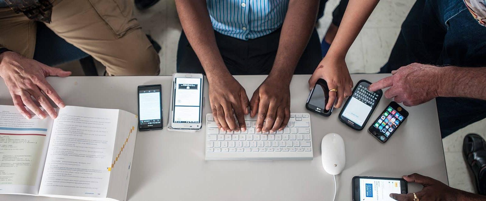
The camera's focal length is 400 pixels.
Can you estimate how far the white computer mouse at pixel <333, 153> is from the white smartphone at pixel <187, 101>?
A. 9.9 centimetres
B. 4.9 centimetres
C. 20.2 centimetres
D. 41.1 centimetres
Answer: D
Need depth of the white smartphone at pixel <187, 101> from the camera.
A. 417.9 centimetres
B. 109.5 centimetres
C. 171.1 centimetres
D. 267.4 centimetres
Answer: B
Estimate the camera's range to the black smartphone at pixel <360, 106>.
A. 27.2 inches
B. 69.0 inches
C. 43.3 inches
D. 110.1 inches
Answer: C
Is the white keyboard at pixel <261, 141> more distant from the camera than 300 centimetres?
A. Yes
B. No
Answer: B
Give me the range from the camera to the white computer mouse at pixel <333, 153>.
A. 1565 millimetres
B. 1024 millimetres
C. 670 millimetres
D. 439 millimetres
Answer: B
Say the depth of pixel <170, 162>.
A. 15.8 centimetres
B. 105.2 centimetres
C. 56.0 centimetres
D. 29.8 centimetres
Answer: B
